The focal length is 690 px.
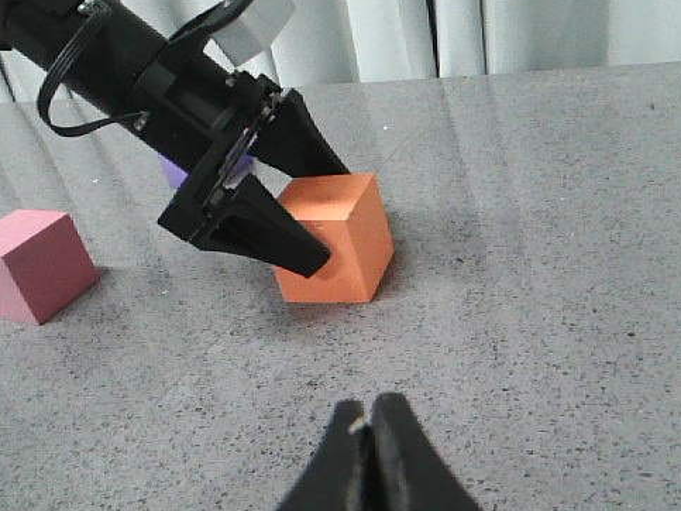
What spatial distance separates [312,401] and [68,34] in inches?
9.12

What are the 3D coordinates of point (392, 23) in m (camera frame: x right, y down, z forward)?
(0.057, -0.251, 0.756)

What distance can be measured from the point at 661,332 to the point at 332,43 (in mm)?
601

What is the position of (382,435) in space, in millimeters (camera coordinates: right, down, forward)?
(6, 25, 96)

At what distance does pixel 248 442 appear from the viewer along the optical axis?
1.155 feet

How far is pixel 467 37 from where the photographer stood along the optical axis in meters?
0.728

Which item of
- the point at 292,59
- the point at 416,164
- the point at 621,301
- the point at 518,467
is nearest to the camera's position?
the point at 518,467

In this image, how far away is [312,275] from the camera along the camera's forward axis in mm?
424

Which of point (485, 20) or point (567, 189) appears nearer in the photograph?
point (567, 189)

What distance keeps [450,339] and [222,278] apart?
0.189 meters

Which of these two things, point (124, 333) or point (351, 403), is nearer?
point (351, 403)

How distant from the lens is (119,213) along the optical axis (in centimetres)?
64.7

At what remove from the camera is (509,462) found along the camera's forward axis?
301 millimetres

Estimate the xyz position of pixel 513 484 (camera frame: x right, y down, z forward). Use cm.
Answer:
(7.3, 9.6, 29.0)

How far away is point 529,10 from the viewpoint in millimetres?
693

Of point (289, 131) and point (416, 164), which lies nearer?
point (289, 131)

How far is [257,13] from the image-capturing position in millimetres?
364

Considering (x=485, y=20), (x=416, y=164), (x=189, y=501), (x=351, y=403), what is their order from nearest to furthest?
(x=351, y=403) < (x=189, y=501) < (x=416, y=164) < (x=485, y=20)

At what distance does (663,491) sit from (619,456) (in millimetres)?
23

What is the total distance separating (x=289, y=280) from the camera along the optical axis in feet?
1.446

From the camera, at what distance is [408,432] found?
3.85 inches

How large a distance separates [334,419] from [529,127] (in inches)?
21.32

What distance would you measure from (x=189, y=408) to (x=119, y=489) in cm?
5.6
